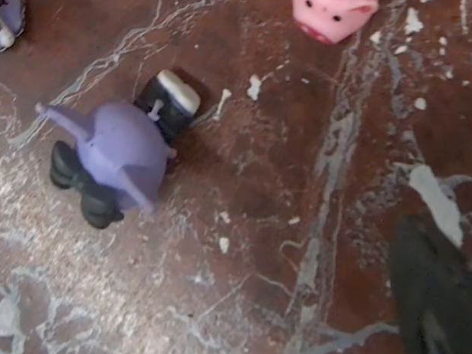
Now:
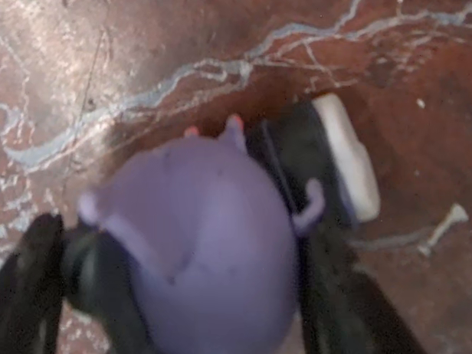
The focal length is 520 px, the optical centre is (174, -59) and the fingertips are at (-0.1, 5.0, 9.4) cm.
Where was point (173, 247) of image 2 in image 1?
[90, 127]
